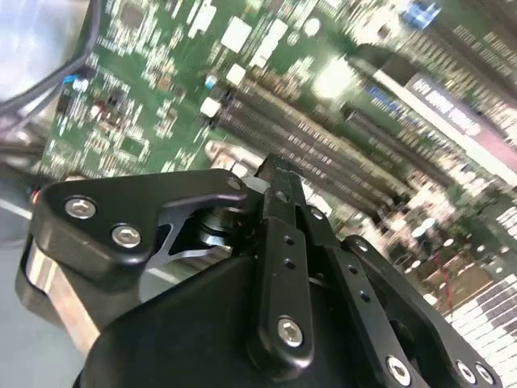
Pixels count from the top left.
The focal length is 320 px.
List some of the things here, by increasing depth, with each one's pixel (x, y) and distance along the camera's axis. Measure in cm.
1. black cable: [14, 104], 15.1 cm
2. black cable: [22, 123], 15.4 cm
3. green circuit board: [155, 64], 18.6 cm
4. black cable: [26, 149], 22.8 cm
5. black cable: [31, 181], 24.8 cm

